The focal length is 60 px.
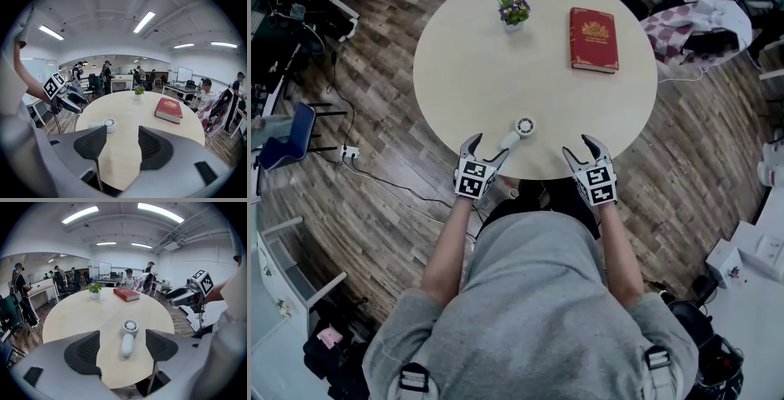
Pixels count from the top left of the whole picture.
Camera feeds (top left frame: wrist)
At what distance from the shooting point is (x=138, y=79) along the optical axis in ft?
9.613

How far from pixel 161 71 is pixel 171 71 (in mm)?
989

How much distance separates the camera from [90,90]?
317.8cm

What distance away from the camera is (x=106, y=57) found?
4.235m

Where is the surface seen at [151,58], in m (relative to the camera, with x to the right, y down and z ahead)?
(1.950, -2.797, 3.529)

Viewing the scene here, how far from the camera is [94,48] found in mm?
2392

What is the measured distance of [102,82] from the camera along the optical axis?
227.8 cm

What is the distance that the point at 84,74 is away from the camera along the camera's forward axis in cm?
429.0

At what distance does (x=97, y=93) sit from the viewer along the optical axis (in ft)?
10.545

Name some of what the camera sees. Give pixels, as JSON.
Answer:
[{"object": "fan", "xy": [105, 124]}]

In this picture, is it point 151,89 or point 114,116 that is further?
point 151,89

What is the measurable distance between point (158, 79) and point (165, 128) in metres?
5.766

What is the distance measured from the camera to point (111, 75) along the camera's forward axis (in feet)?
6.898

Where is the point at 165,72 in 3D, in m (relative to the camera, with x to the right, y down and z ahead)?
(3.886, -2.414, 4.551)

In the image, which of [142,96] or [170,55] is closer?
[142,96]

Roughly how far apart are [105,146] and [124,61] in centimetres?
577.8

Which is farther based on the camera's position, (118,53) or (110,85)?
(118,53)

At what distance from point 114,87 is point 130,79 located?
1207 mm
